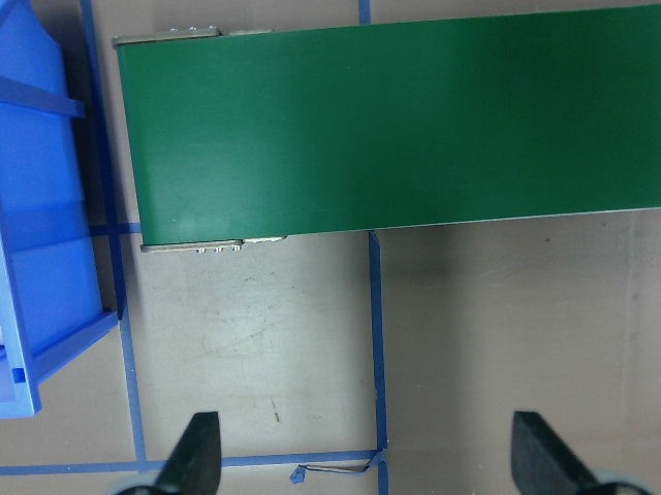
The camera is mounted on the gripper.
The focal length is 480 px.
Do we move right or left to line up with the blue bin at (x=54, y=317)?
Left
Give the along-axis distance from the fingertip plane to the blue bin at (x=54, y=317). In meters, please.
0.206 m
